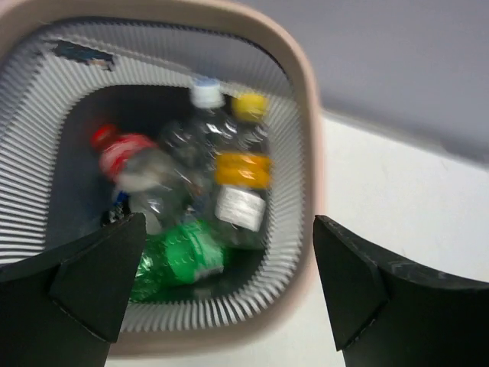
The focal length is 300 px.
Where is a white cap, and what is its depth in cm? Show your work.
Position in the image: (206, 95)
Edges: (203, 76), (209, 109)
Apparent size = sqrt((209 - 203)**2 + (109 - 76)**2) = 34 px
Physical size ~ 3.6 cm
Depth = focal length * physical size / apparent size = 300 * 3.6 / 34 = 31.8 cm
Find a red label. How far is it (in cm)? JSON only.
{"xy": [126, 153], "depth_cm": 35.1}
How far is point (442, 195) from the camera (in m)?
0.571
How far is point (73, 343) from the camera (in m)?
0.088
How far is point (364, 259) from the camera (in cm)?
8.8
